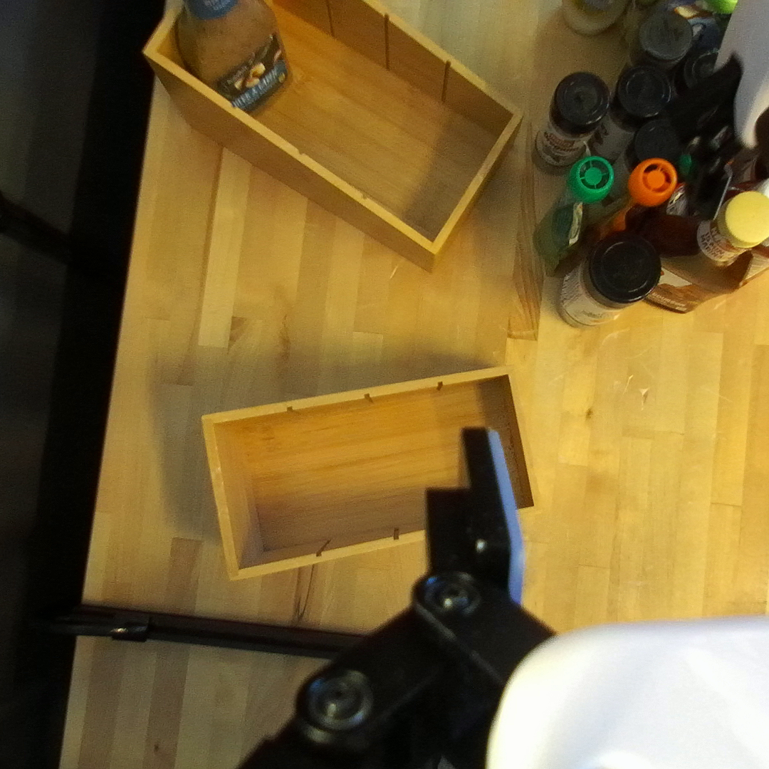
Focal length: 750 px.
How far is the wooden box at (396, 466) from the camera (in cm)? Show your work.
Real size ≈ 26.2 cm
Opposite edges: (215, 498), (522, 445)
Apparent size = √((522 − 215)² + (498 − 445)²) = 312 px
Distance = focal length × real size / apparent size = 750 × 26.2 / 312 = 63.0 cm
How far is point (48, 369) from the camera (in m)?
0.855
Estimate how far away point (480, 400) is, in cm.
66.9
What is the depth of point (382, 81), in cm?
69.5
